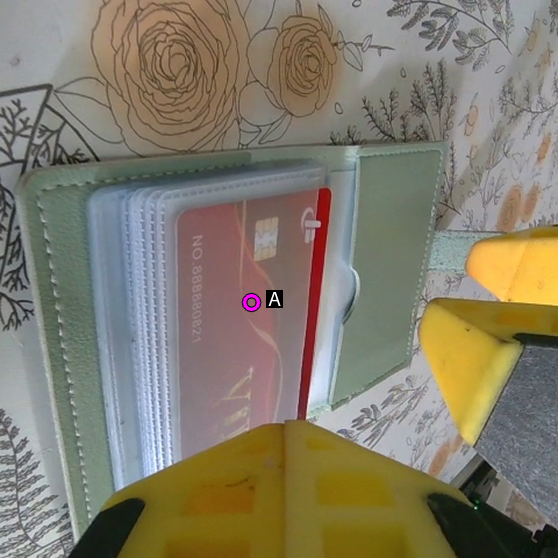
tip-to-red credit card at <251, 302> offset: Left 0.3 inches, then up 0.5 inches, then forward 1.4 inches
